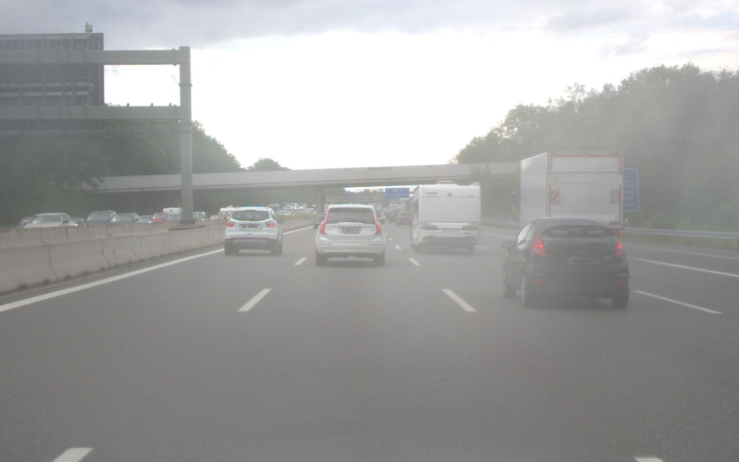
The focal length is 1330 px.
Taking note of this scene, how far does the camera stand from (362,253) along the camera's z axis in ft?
115

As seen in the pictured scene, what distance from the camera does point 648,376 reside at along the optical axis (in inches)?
491

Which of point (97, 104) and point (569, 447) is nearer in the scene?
point (569, 447)

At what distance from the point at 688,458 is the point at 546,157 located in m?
34.8

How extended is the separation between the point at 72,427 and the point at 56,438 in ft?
1.73

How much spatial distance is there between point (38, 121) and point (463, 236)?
3271cm

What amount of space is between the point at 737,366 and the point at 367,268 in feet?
73.0

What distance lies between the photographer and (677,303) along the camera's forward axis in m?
23.0

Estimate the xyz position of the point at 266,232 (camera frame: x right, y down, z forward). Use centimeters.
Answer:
(-338, 4, 4334)

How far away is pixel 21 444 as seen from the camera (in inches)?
344

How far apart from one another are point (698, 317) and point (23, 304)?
34.2 ft

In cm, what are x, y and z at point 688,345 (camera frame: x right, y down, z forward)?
(365, 130, 1517)

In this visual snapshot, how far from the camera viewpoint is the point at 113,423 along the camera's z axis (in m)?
9.53

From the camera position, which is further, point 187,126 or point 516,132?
point 187,126

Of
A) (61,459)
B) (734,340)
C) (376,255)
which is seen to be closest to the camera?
(61,459)

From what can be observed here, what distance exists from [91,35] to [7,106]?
5.74 m

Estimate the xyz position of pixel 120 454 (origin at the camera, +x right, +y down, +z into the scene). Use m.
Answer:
(-1.56, 1.39, 8.31)

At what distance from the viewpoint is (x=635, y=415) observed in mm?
10041

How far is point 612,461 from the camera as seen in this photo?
27.0 feet

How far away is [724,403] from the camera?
1073 centimetres

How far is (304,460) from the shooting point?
8.12 metres

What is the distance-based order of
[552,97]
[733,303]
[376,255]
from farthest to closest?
[552,97], [376,255], [733,303]

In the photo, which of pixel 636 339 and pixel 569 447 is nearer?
pixel 569 447
